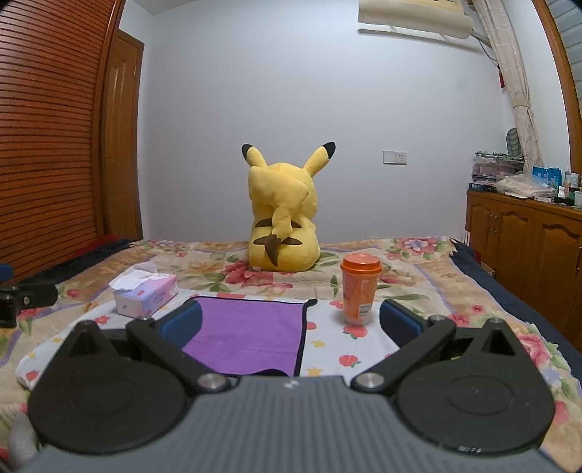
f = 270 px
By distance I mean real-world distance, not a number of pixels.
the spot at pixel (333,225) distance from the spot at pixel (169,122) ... 1.48 meters
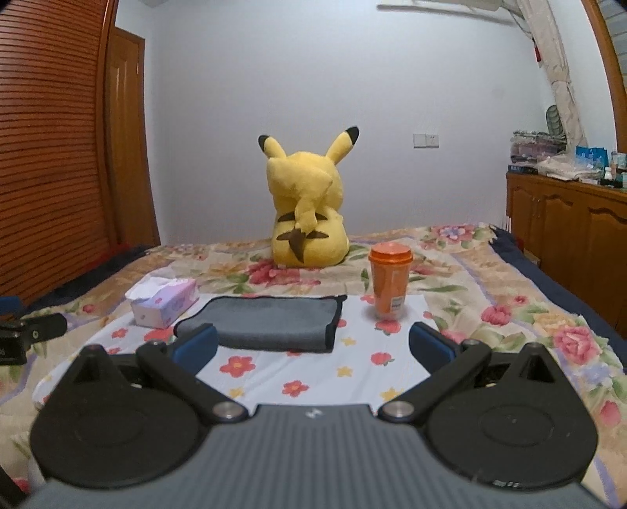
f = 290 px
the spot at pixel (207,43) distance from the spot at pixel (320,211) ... 1.73 meters
